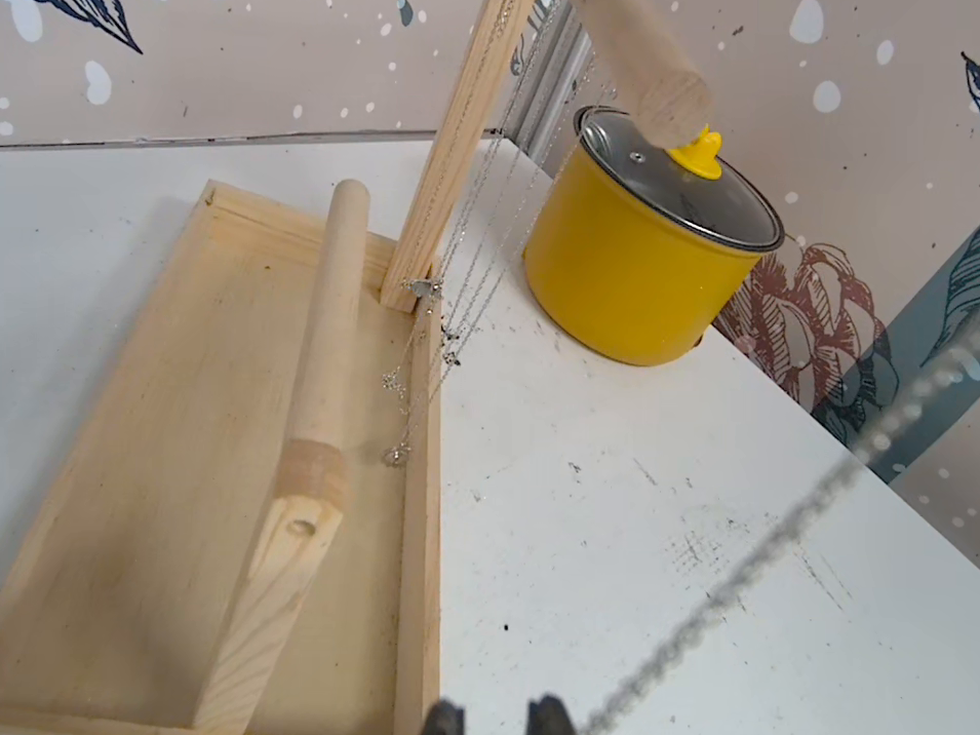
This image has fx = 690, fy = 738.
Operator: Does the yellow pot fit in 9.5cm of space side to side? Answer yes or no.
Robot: no
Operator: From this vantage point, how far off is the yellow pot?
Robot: 46.2cm
